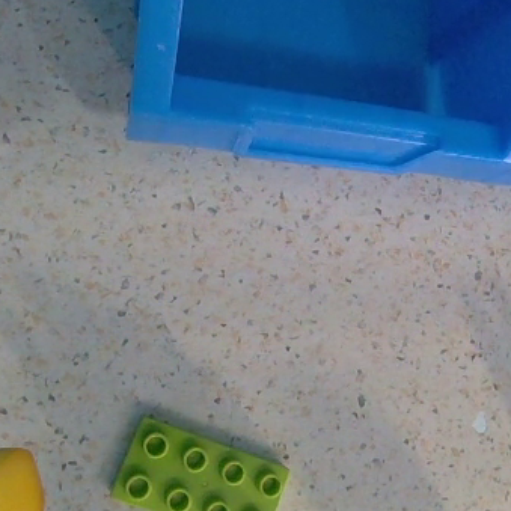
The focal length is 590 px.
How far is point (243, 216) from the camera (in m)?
0.251
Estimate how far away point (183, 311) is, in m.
0.239
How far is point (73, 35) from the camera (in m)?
0.235
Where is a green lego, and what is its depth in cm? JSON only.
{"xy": [201, 480], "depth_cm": 22.5}
